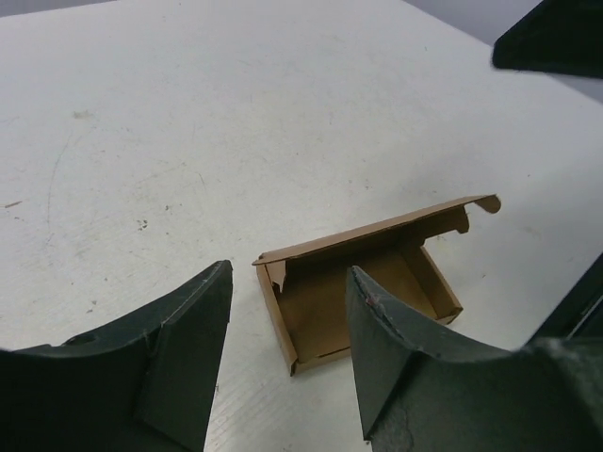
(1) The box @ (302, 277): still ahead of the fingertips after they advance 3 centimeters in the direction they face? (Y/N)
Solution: Y
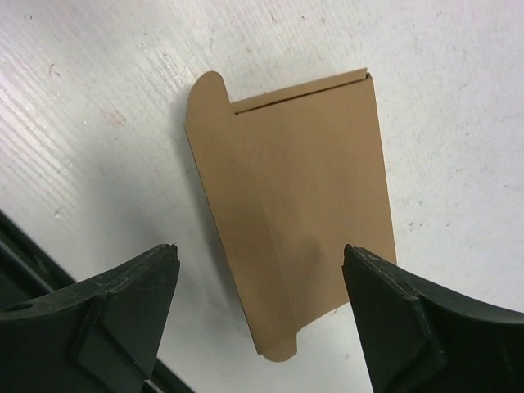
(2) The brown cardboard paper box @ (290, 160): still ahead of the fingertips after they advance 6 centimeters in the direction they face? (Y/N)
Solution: N
